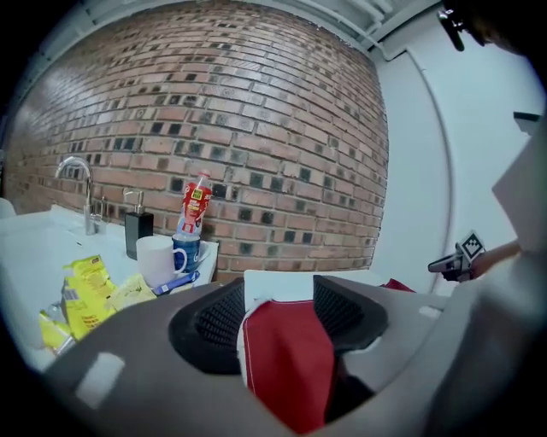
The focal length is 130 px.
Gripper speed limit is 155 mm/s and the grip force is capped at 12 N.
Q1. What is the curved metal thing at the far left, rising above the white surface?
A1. A faucet

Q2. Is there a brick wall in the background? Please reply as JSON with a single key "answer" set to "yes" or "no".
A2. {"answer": "yes"}

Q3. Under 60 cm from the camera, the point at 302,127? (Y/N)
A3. Y

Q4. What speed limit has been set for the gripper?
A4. 155 mm/s

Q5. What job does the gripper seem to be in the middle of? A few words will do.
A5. Handling a red fabric item

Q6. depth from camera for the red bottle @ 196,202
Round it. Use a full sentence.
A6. The camera is separated from the red bottle @ 196,202 by 27 cm.

